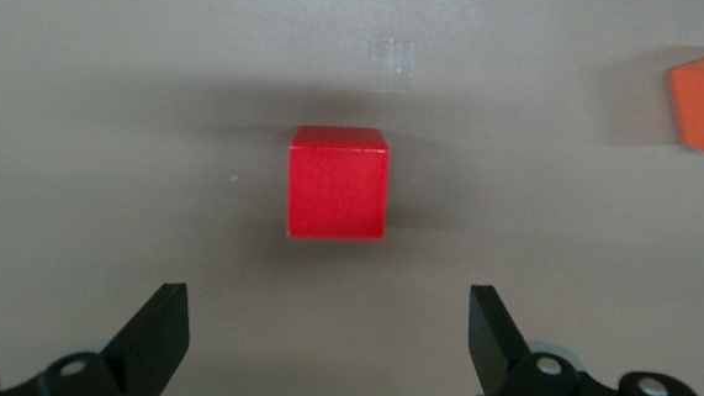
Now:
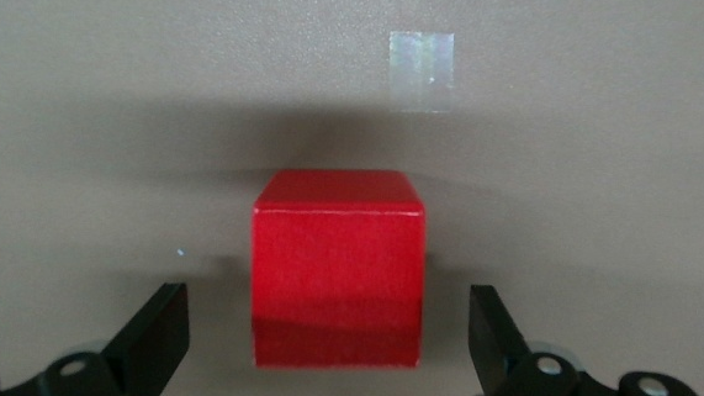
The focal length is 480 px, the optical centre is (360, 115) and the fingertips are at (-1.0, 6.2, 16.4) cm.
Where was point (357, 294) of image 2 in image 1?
[348, 196]
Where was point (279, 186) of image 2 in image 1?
[304, 133]
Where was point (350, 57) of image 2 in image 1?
[347, 54]
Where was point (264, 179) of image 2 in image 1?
[290, 131]
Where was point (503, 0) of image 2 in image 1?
[448, 20]
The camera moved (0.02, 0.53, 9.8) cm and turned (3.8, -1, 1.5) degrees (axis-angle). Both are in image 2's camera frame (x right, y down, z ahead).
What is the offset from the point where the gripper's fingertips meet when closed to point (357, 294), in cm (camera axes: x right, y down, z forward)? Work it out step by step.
Same point in image 1: (348, 196)
Lens distortion: small
Corrected for the turn = (348, 196) rotated by (-3.8, 1, -1.5) degrees = (359, 229)
Shift in y = 229 - 294 = -65 px
Pixels from centre = 229 - 115 = 114 px
Depth = (focal length * move down - pixels from centre * move ahead) / shift = (480 * 0.53 - 114 * 9.8) / (-65) = (254.4 - 1117.2) / (-65) = -862.8 / (-65) = 13.3 cm
Right of the camera = (x - centre x) * depth / focal length = (357 - 360) * 13.3 / 480 = -0.1 cm
Down from the camera = (y - centre y) * depth / focal length = (294 - 115) * 13.3 / 480 = 5.0 cm
Offset = (right, down, depth) - fingertips = (-0.1, 5.0, 13.3) - (-1.0, 6.2, 16.4) = (0.9, -1.2, -3.1) cm
If I closed now, would that point be between the fingertips? maybe
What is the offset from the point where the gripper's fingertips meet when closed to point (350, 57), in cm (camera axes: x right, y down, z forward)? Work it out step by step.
Same point in image 1: (347, 54)
Lens distortion: small
Corrected for the turn = (347, 54) rotated by (-3.8, 1, -1.5) degrees = (354, 86)
Shift in y = 86 - 57 = 29 px
Pixels from centre = 86 - 115 = -29 px
Depth = (focal length * move down - pixels from centre * move ahead) / shift = (480 * 0.53 - (-29) * 9.8) / 29 = (254.4 - (-284.2)) / 29 = 538.6 / 29 = 18.6 cm
Right of the camera = (x - centre x) * depth / focal length = (350 - 360) * 18.6 / 480 = -0.4 cm
Down from the camera = (y - centre y) * depth / focal length = (57 - 115) * 18.6 / 480 = -2.2 cm
Offset = (right, down, depth) - fingertips = (-0.4, -2.2, 18.6) - (-1.0, 6.2, 16.4) = (0.6, -8.4, 2.2) cm
If I closed now, would that point be between the fingertips? no
